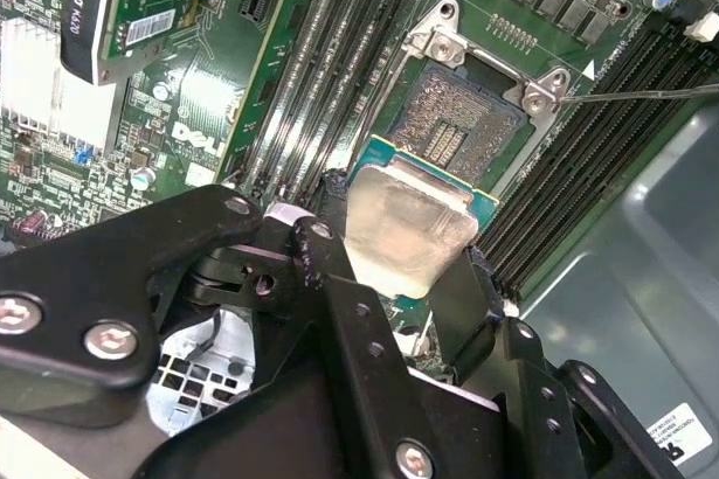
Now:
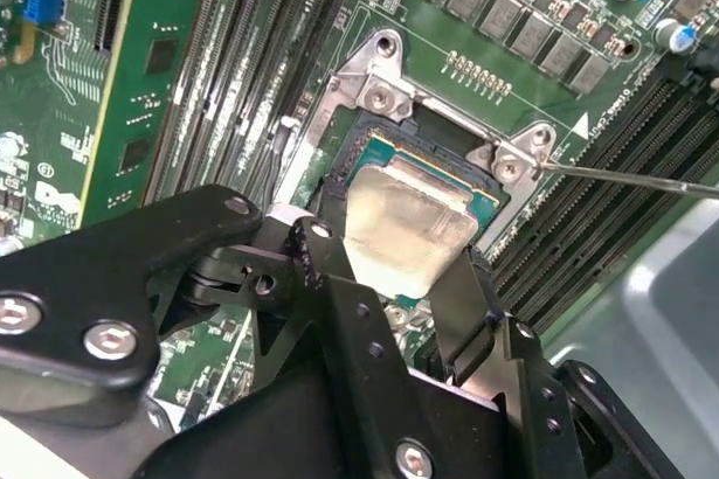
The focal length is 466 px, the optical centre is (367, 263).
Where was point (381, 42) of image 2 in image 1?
[443, 8]
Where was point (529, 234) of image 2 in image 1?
[549, 157]
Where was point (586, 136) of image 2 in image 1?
[593, 77]
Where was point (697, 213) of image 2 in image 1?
[680, 136]
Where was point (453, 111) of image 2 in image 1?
[494, 58]
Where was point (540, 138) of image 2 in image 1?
[558, 80]
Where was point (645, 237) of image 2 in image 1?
[640, 160]
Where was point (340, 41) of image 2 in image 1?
[414, 7]
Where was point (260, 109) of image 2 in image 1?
[352, 59]
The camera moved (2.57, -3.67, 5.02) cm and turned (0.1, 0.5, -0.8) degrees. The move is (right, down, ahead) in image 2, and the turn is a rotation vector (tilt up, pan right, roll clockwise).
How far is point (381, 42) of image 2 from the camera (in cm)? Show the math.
Match in image 1: (443, 8)
Lens distortion: small
With the camera's turn undone = (443, 8) rotated by (-0.1, -0.5, 0.8) degrees = (442, 10)
Parallax in x = 442 - 381 = 61 px
Pixels from centre = 442 - 367 = 75 px
Depth = (focal length * move right - pixels from centre * move ahead) / parallax = (466 * 2.57 - 75 * 5.02) / 61 = (1197.62 - 376.5) / 61 = 821.12 / 61 = 13.5 cm
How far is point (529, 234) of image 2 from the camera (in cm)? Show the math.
Match in image 1: (549, 157)
Lens distortion: small
With the camera's turn undone = (549, 157) rotated by (-0.1, -0.5, 0.8) degrees = (546, 161)
Parallax in y = 161 - 234 = -73 px
Pixels from centre = 161 - 263 = -102 px
Depth = (focal length * move down - pixels from centre * move ahead) / parallax = (466 * (-3.67) - (-102) * 5.02) / (-73) = (-1710.22 - (-512.04)) / (-73) = -1198.18 / (-73) = 16.4 cm
